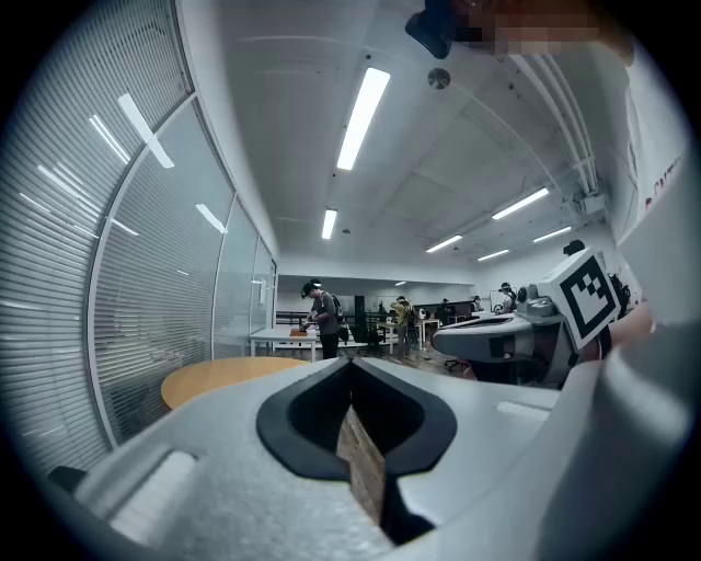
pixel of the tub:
Not found.
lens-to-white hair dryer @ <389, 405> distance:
Not visible.
table pixel:
<218, 377>
